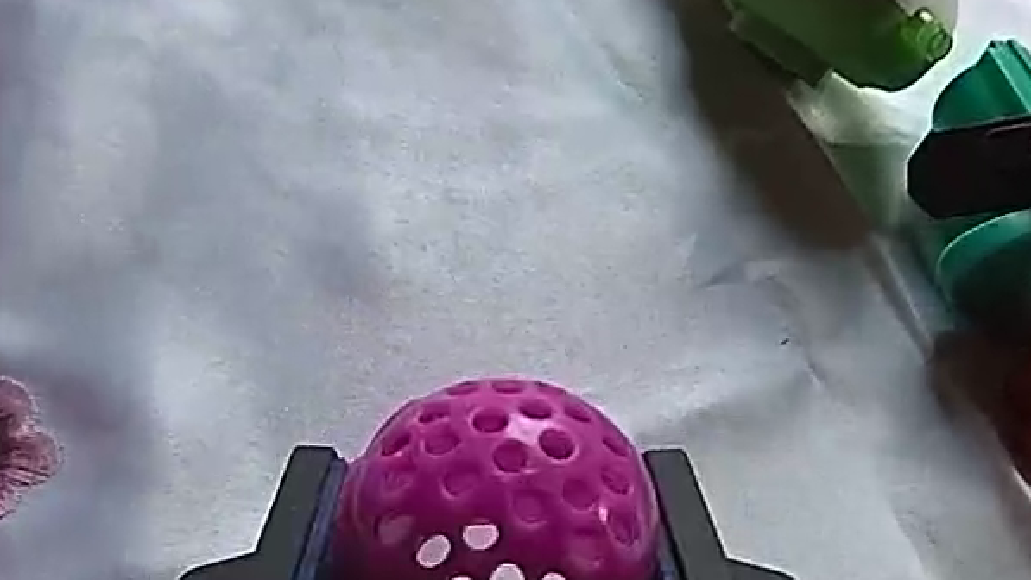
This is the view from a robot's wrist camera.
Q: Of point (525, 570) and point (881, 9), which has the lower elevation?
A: Point (881, 9).
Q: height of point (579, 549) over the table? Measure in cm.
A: 6.2 cm.
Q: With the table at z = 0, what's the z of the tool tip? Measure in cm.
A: 3.1 cm.
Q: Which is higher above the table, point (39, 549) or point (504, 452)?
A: Point (504, 452).
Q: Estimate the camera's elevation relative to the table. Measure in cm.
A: 15.1 cm.
